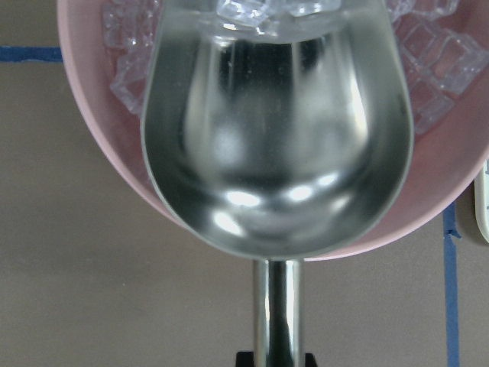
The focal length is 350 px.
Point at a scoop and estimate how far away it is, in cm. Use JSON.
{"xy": [277, 128], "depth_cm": 14.1}
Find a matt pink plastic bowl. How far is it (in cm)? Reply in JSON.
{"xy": [451, 154], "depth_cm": 17.2}
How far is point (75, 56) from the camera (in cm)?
14.1
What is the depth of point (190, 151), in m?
0.136
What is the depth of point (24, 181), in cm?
22.3
